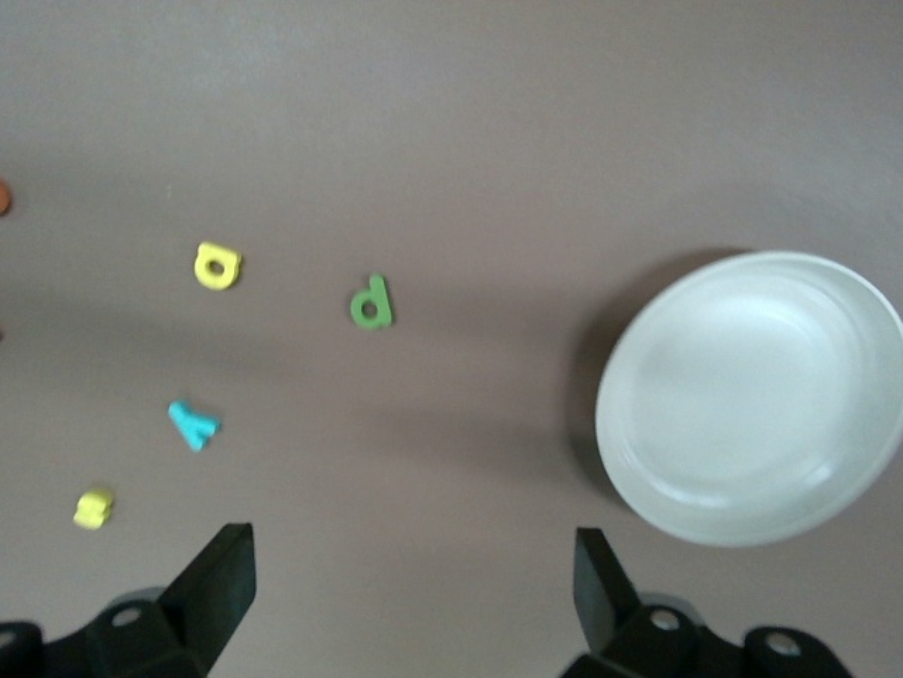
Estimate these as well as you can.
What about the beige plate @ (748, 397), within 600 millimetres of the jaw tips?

Yes.

